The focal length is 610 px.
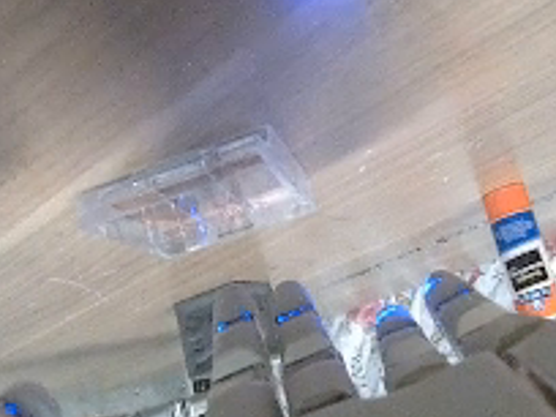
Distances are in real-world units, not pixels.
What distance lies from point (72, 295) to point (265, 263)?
12.3 centimetres

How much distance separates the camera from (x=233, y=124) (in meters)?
0.191

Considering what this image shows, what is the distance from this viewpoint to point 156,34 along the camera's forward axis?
0.459 ft

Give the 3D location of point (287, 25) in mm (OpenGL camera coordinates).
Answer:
(3, 40, -149)

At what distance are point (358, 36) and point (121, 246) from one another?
16.5cm

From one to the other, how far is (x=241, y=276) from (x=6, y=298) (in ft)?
0.504

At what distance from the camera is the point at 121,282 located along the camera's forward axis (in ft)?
1.135

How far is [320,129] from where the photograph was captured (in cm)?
21.2

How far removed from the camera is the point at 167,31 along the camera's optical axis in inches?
5.51

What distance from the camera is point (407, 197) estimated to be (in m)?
0.332

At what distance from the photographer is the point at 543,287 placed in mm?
353

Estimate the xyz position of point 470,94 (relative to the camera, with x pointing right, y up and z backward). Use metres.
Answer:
(0.069, 0.037, -0.218)

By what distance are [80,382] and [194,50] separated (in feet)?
2.412

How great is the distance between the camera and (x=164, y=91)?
0.163 m

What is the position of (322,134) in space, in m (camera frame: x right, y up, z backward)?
(0.016, 0.023, -0.218)

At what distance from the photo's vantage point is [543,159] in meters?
0.333

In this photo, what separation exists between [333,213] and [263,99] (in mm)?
151

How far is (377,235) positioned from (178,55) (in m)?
0.283
